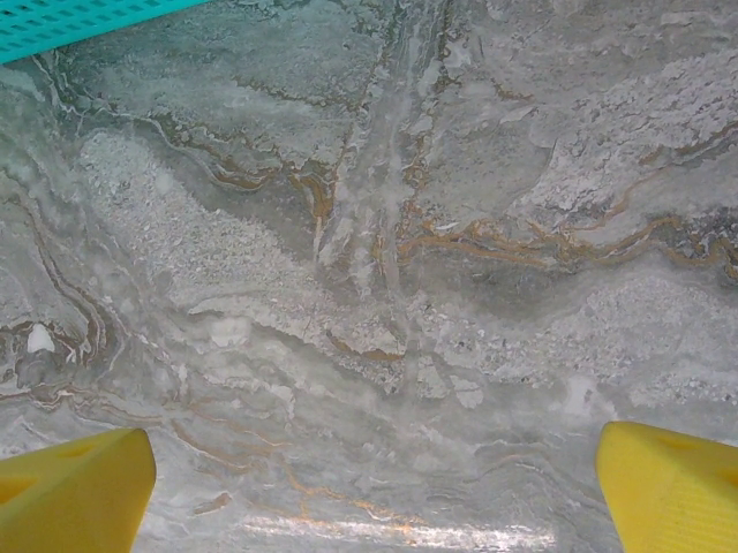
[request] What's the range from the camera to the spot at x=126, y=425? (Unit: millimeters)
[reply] About 253 mm.
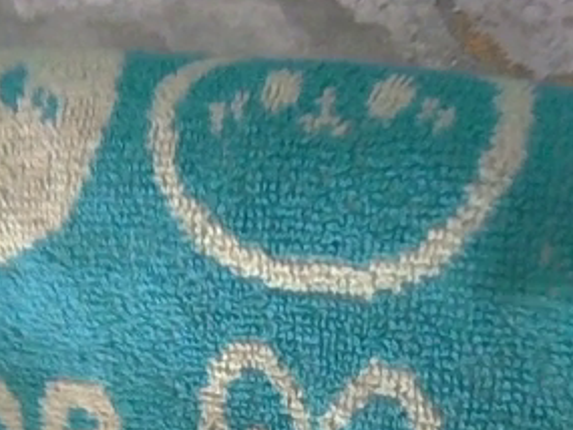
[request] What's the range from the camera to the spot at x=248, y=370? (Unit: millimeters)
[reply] About 113 mm.
